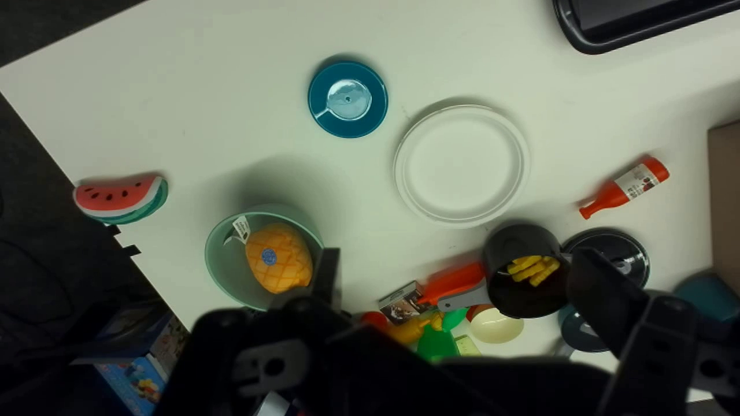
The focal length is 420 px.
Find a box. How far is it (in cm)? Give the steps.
Position in the image: (399, 307)
Edge pixels: (396, 291), (411, 318)
Size in pixels = √((411 - 396)² + (318 - 291)²) = 31 px
True size ≈ 5.2 cm
Distance = focal length × true size / size in pixels = 420 × 5.2 / 31 = 70.5 cm
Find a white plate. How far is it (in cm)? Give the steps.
Position in the image: (461, 166)
Edge pixels: (408, 132), (515, 199)
Size in pixels = √((515 - 408)² + (199 - 132)²) = 126 px
True size ≈ 17.4 cm
Distance = focal length × true size / size in pixels = 420 × 17.4 / 126 = 58.0 cm
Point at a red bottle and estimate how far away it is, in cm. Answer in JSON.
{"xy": [648, 174], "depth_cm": 52.5}
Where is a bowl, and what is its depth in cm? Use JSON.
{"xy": [227, 264], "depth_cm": 59.1}
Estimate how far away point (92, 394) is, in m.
1.129
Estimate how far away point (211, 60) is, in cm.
51.5
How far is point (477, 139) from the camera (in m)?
0.543
